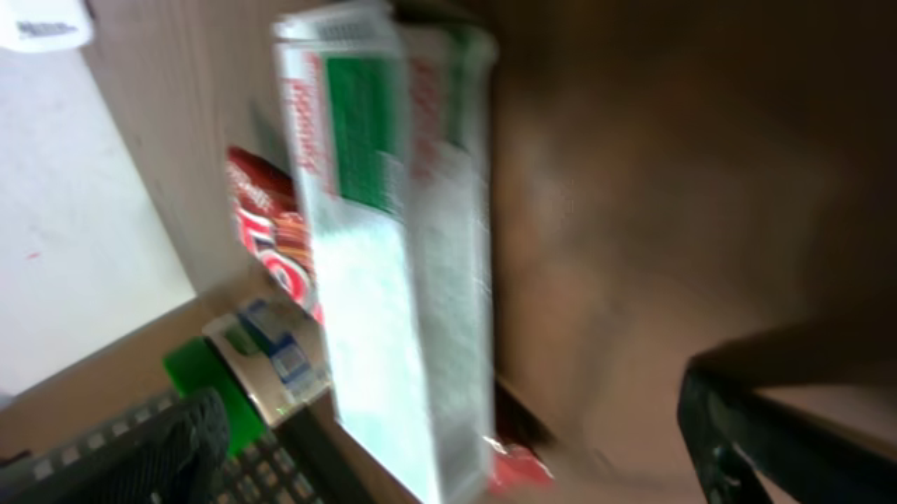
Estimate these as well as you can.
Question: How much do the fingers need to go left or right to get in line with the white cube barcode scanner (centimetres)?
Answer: 29.1 cm left

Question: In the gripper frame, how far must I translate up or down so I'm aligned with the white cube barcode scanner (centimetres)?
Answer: 8.3 cm up

